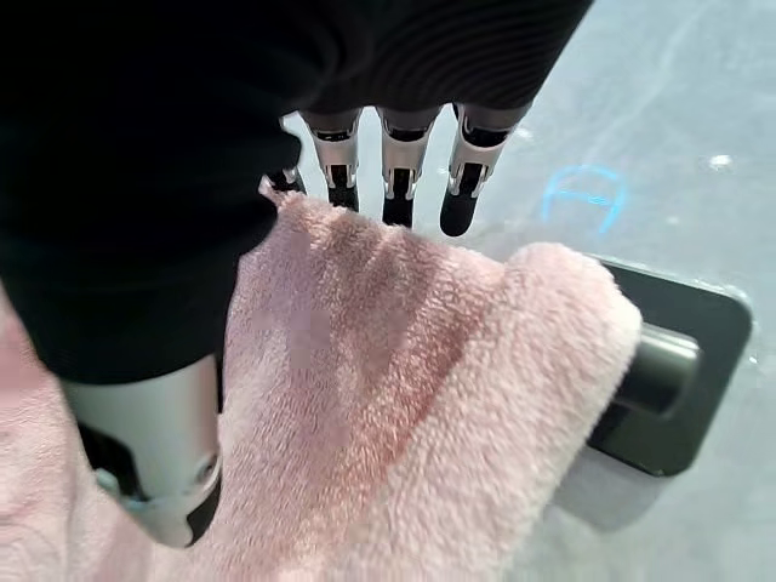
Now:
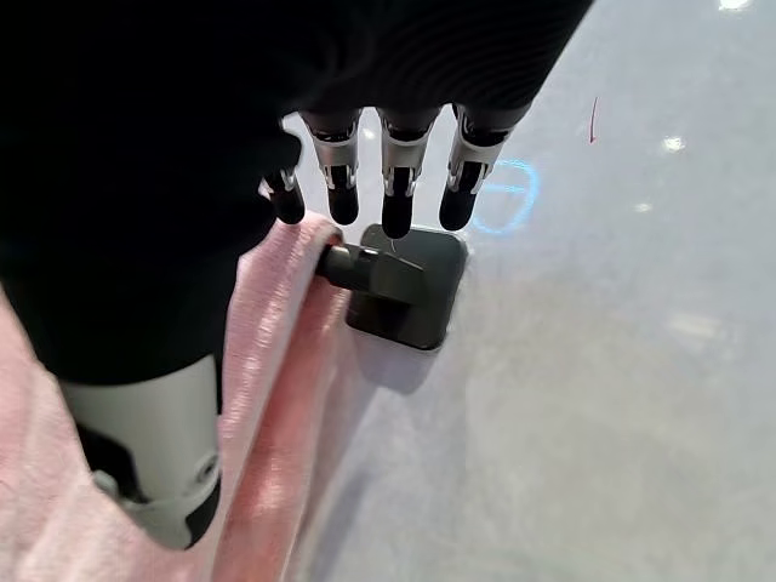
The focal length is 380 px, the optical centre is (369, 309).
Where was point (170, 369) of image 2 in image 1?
on the gripper
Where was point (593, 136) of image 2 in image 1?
out of view
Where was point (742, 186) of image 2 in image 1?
out of view
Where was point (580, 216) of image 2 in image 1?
out of view
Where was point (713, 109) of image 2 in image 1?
out of view
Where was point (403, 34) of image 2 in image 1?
on the gripper
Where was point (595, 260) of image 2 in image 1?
out of view
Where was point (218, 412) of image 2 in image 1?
on the gripper
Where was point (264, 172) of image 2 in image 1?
on the gripper
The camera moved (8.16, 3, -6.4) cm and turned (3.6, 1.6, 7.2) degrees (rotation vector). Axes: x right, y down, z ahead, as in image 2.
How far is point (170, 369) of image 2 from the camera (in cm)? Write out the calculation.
Match in image 1: it moves with the camera, so can't triangulate
Estimated depth ≈ 6.3 cm
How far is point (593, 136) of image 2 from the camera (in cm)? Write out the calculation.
Match in image 1: out of view, so can't triangulate
Estimated depth ≈ 22.8 cm
